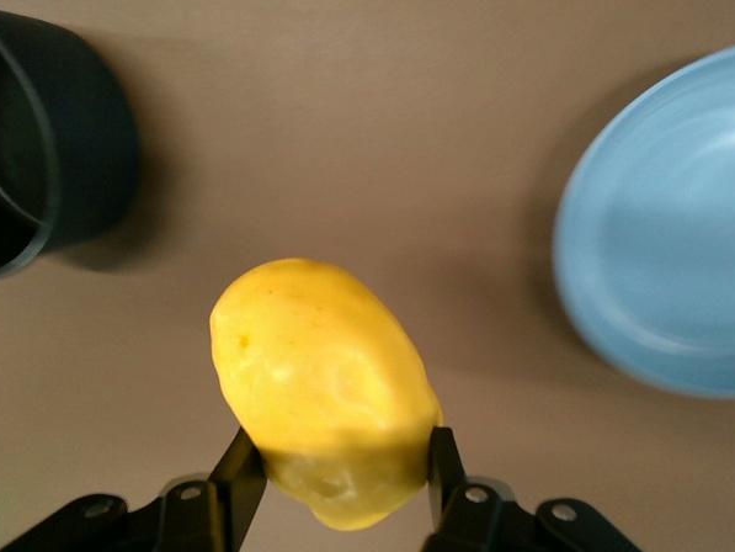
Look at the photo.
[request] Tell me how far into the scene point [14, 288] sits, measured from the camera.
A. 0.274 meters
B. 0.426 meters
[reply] B. 0.426 meters
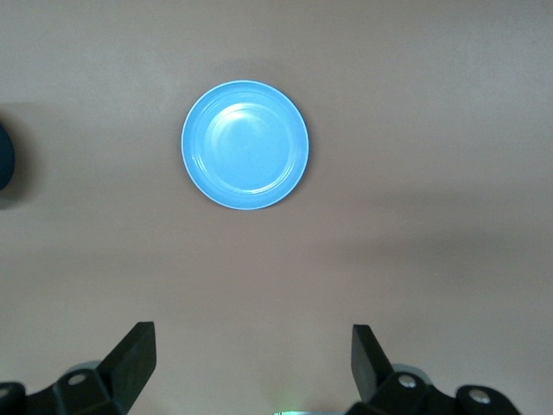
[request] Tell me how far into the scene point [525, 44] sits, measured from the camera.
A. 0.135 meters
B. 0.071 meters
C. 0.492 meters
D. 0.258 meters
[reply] C. 0.492 meters
